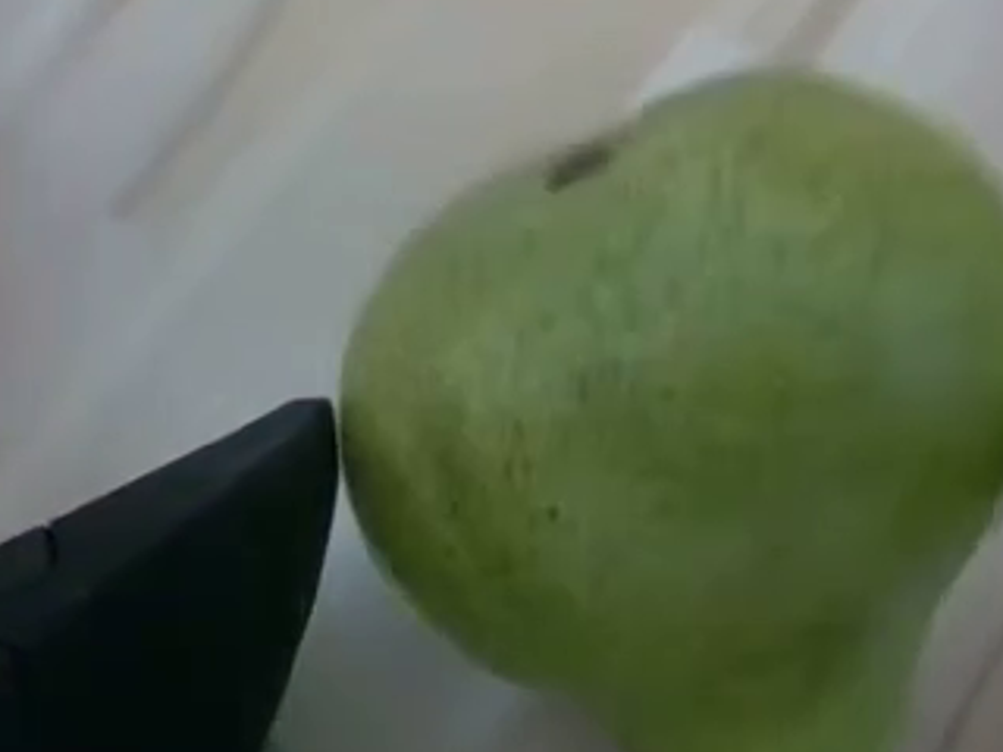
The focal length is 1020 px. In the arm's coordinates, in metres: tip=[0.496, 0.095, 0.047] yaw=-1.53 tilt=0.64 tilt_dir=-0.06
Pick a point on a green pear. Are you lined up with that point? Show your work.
Green pear: pixel (694, 430)
Where the gripper would land, going straight down: (695, 444)
Offset right in the image ~ -0.003 m
Offset up in the image ~ 0.000 m
Image right, in the arm's axes = (cos(yaw), sin(yaw)) = (cos(-1.53), sin(-1.53)) = (0.041, -0.999)
Image up, in the arm's axes = (-sin(yaw), cos(yaw)) = (0.999, 0.041)
Move = offset right * image right + offset up * image up = -0.003 * (0.041, -0.999) + 0.000 * (0.999, 0.041) = (0.000, 0.003) m
Goal = tip + move = (0.496, 0.095) + (0.000, 0.003) = (0.496, 0.098) m
Distance to move = sqrt(0.000**2 + 0.003**2) = 0.003 m
Lined up (within 0.02 m)? 0.003 < 0.02, so yes
